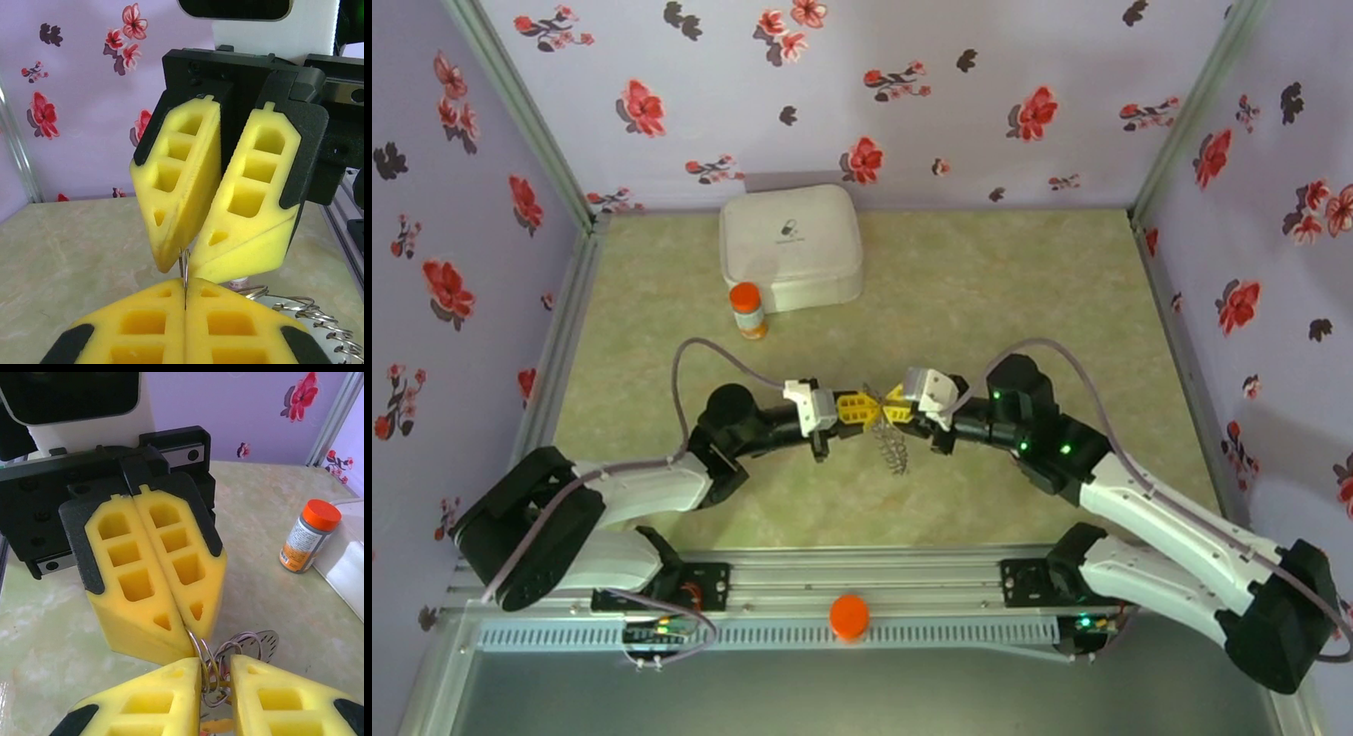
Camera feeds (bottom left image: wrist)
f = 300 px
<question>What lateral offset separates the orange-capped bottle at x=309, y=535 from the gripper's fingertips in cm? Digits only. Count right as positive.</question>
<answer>13.7</answer>
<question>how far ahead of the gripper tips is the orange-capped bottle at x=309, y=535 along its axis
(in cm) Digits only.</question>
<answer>32.2</answer>
